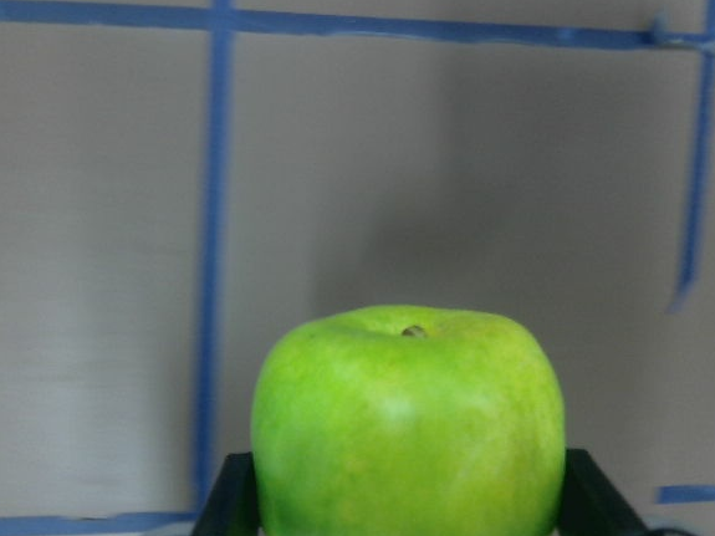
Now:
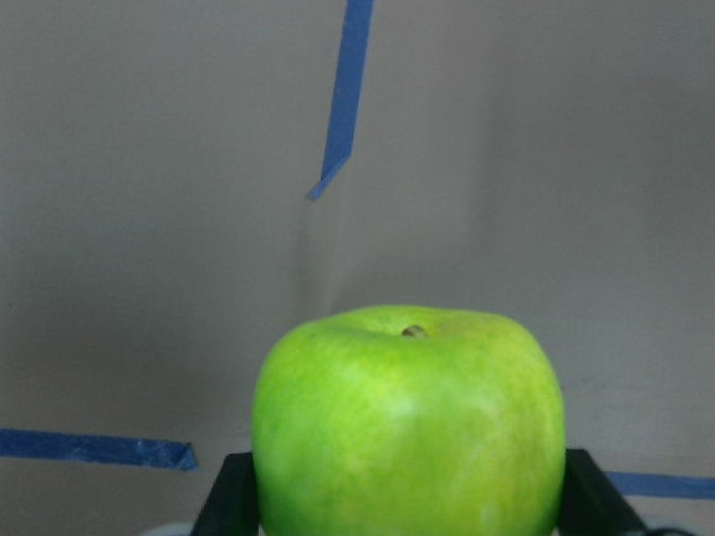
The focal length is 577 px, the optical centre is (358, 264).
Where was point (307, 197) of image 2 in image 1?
[668, 312]
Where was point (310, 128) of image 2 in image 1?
[666, 265]
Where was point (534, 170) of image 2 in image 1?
out of view
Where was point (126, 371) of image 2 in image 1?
hidden
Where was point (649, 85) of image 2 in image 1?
out of view
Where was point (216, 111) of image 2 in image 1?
[606, 264]
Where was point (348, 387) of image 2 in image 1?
moved
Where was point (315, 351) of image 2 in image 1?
moved
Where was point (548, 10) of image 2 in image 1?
out of view
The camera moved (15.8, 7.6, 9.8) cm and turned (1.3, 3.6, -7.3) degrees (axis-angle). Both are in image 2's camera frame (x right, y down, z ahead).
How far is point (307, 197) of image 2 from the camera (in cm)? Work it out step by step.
Same point in image 1: (668, 312)
Lens distortion: small
Corrected for the turn = (668, 312) rotated by (-1.3, -3.6, 7.3) degrees = (615, 359)
Parallax in x = 615 - 307 = 308 px
Pixels from centre = 615 - 358 = 257 px
Depth = (focal length * move right - pixels from centre * move ahead) / parallax = (577 * 15.8 - 257 * 9.8) / 308 = (9116.6 - 2518.6) / 308 = 6598 / 308 = 21.4 cm
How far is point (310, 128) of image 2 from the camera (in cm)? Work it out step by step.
Same point in image 1: (666, 265)
Lens distortion: small
Corrected for the turn = (666, 265) rotated by (-1.3, -3.6, 7.3) degrees = (618, 314)
Parallax in x = 618 - 310 = 308 px
Pixels from centre = 618 - 358 = 260 px
Depth = (focal length * move right - pixels from centre * move ahead) / parallax = (577 * 15.8 - 260 * 9.8) / 308 = (9116.6 - 2548) / 308 = 6568.6 / 308 = 21.3 cm
